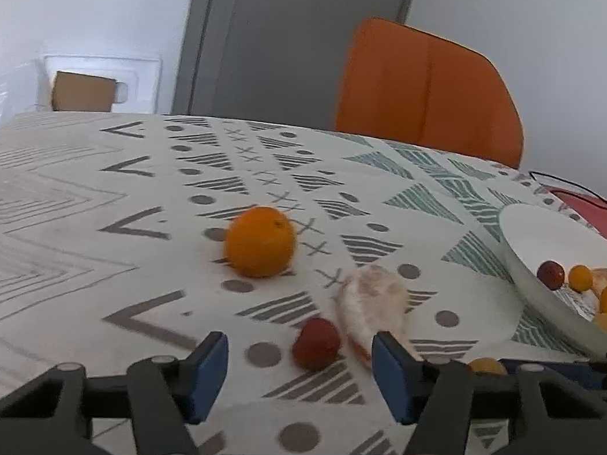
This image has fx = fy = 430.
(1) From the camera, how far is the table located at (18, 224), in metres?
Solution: 0.225 m
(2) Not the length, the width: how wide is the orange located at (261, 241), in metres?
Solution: 0.041 m
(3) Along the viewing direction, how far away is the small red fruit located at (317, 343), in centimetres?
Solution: 19.4 cm
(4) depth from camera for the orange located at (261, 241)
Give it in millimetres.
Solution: 234 mm
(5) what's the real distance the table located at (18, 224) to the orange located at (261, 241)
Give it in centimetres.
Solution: 15.5 cm
